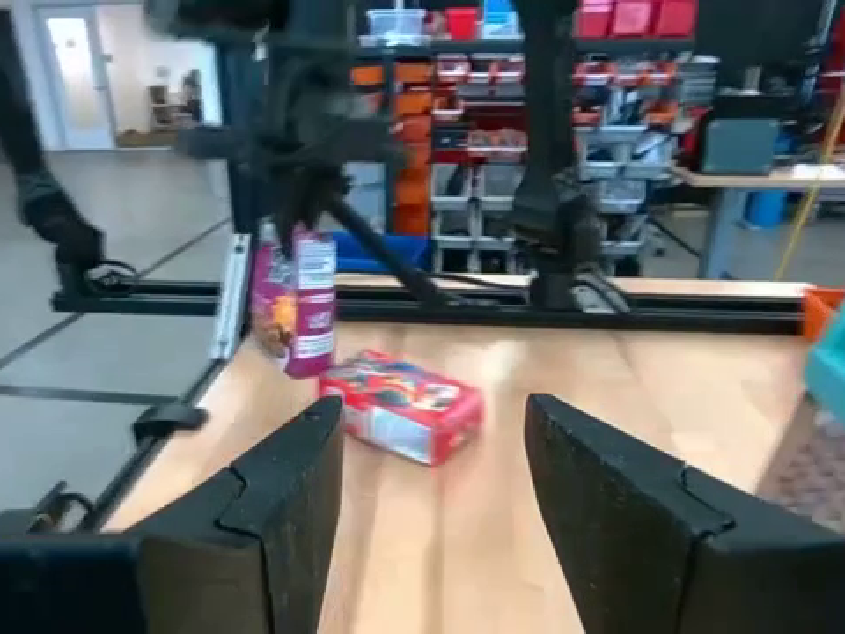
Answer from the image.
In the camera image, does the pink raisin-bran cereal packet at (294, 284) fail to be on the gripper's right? yes
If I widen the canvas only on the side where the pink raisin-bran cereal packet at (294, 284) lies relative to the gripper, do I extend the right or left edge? left
